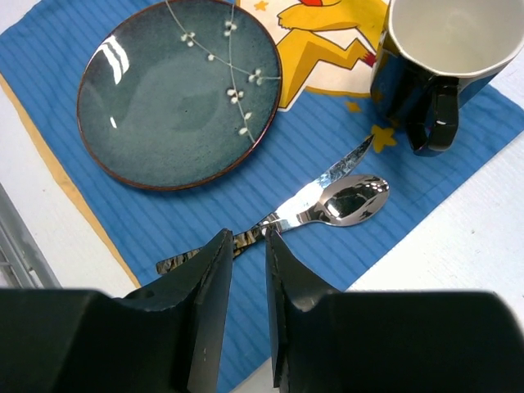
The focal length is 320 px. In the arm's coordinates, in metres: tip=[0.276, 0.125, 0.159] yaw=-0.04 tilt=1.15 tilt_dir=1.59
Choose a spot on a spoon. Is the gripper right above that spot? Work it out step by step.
Spoon: pixel (352, 201)
Spot straight below the gripper: (275, 261)
Gap right in the image ≈ 0.067 m
Gap up in the image ≈ 0.049 m
Image right, in the arm's axes = (cos(yaw), sin(yaw)) = (cos(-0.04), sin(-0.04)) = (0.999, -0.040)
Image up, in the arm's axes = (-sin(yaw), cos(yaw)) = (0.040, 0.999)
Move = gap right * image right + gap up * image up = 0.067 * (0.999, -0.040) + 0.049 * (0.040, 0.999) = (0.069, 0.046) m
New position = tip + move = (0.276, 0.125) + (0.069, 0.046) = (0.345, 0.171) m
Distance to move = sqrt(0.069^2 + 0.046^2) = 0.083 m
Lined up (within 0.02 m)? 0.083 >= 0.02, so no
